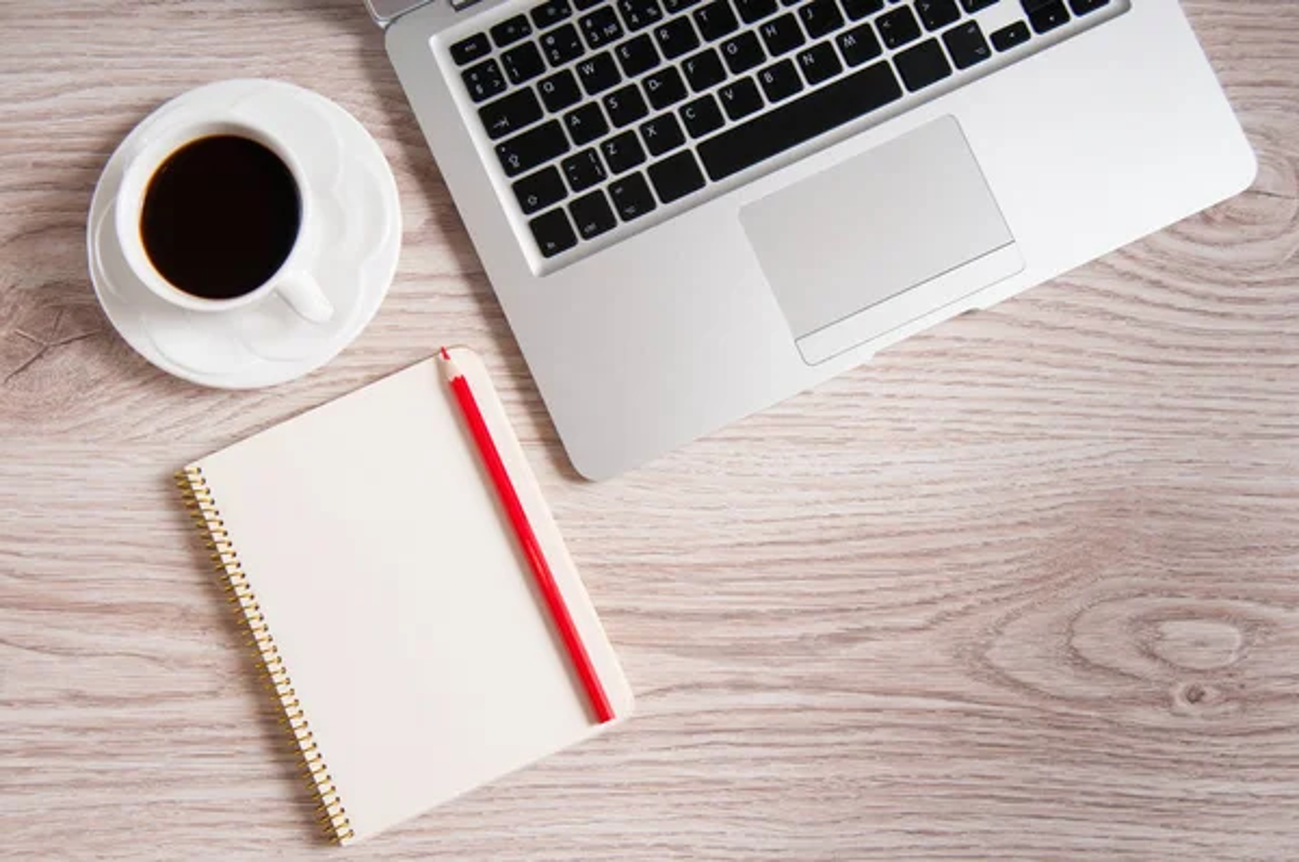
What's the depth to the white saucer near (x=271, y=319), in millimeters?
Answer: The depth is 754 mm.
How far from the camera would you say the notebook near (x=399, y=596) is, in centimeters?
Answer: It's roughly 76.7 cm from the lens.
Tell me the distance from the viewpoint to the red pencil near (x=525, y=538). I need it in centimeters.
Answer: I'd estimate 76.0 cm.
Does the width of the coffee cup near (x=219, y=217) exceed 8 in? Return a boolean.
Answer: False
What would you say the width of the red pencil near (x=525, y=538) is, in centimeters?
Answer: I'd put it at 0.7 cm.
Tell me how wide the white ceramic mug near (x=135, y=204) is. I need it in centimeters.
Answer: It measures about 8.3 cm.
